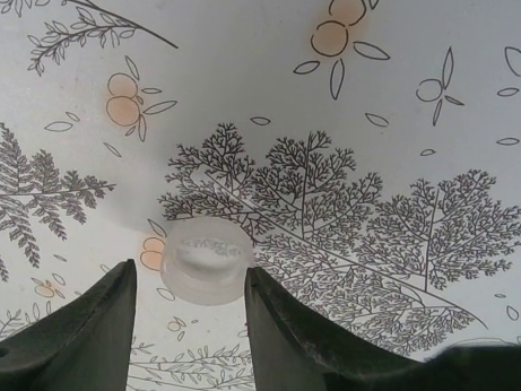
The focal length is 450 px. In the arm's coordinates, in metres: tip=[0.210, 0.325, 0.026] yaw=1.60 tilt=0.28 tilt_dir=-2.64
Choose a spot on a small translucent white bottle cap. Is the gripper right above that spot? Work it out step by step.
Small translucent white bottle cap: at (209, 251)
Going straight down, the gripper lands at: (196, 245)
Gap right in the image: about 0.005 m
Gap up in the image: about -0.003 m
Image right, in the arm's axes = (cos(yaw), sin(yaw)) = (cos(1.60), sin(1.60)) = (-0.029, 1.000)
Image up, in the arm's axes = (-sin(yaw), cos(yaw)) = (-1.000, -0.029)
Move = gap right * image right + gap up * image up = 0.005 * (-0.029, 1.000) + (-0.003) * (-1.000, -0.029) = (0.003, 0.005) m
New position = tip + move = (0.210, 0.325) + (0.003, 0.005) = (0.213, 0.330) m
Length of the move = sqrt(0.003^2 + 0.005^2) = 0.006 m
Lined up (within 0.02 m)? 0.006 < 0.02, so yes
